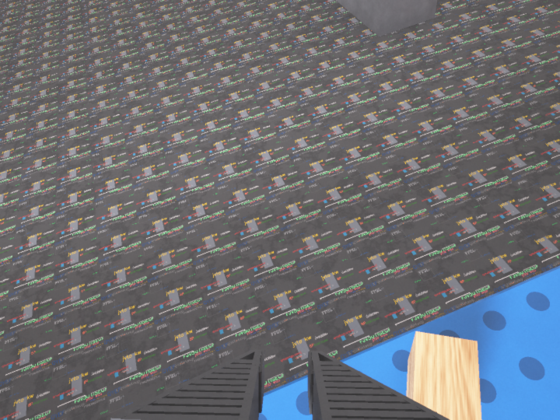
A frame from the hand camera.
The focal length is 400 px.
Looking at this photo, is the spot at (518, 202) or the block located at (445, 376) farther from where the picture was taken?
The spot at (518, 202)

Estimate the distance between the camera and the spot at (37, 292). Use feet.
Approximately 4.4 ft

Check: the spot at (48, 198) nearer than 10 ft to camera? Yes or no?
Yes

